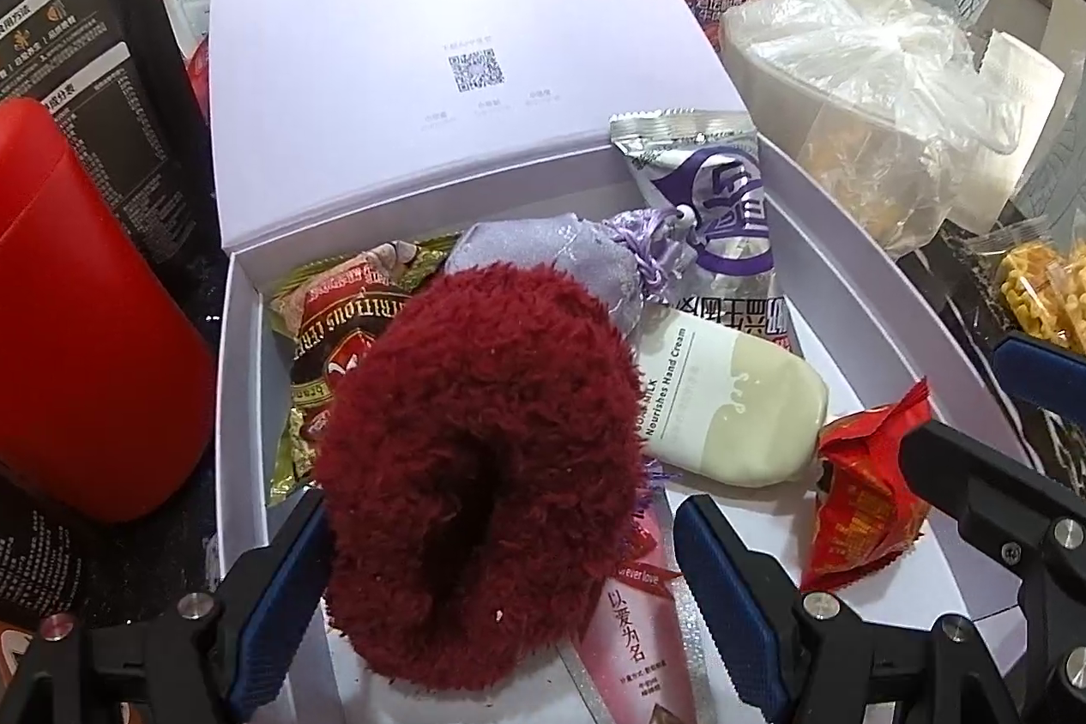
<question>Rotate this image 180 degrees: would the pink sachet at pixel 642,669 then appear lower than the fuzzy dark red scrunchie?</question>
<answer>no</answer>
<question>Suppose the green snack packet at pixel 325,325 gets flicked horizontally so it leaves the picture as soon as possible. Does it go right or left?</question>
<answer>left</answer>
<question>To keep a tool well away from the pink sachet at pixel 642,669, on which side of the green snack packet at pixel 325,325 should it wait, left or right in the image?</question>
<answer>left</answer>
